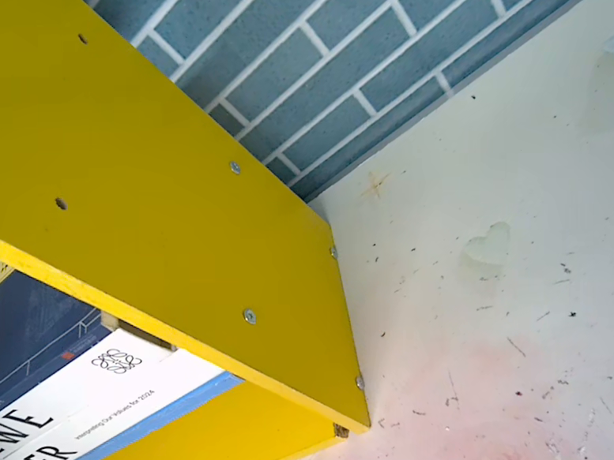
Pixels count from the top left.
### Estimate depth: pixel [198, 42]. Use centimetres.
47.2 centimetres

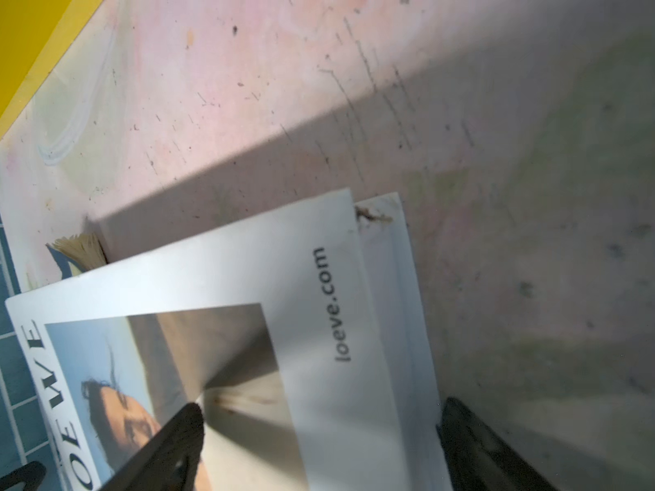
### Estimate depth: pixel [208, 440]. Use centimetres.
9.5 centimetres

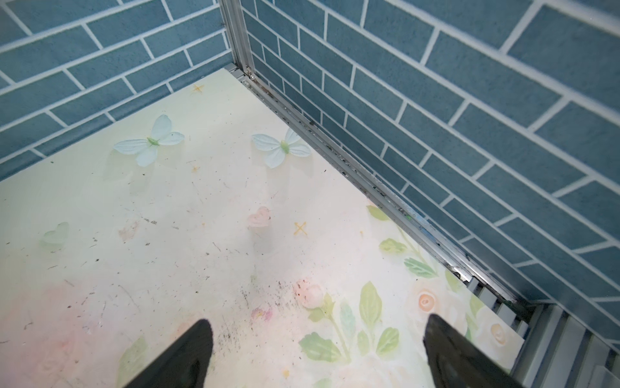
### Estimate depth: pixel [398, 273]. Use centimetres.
32.6 centimetres

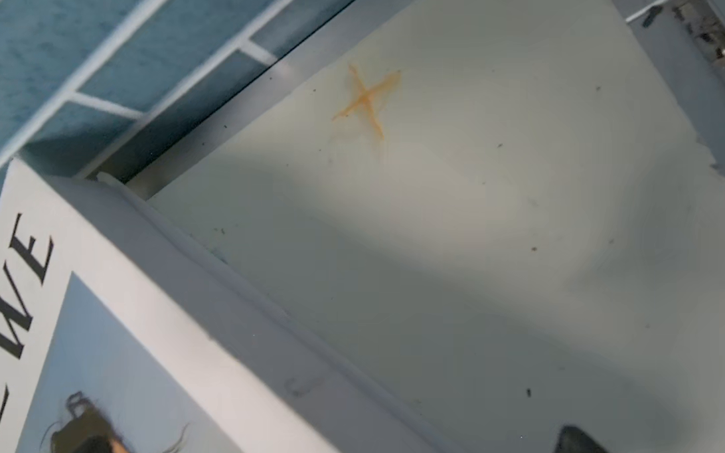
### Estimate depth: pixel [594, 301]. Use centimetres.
13.2 centimetres

